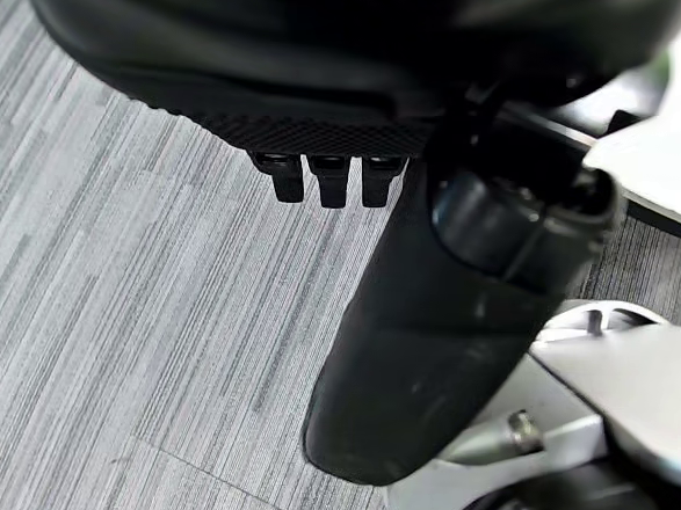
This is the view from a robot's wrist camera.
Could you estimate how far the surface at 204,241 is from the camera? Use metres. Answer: 0.738 metres or so.
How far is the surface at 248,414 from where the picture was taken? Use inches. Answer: It's about 25.1 inches away.
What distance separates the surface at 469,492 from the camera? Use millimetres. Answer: It's roughly 107 millimetres from the lens.
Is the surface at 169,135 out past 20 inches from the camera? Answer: Yes.
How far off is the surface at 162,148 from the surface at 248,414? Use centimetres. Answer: About 59.6 centimetres, straight-line.
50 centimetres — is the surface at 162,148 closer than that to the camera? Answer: No.
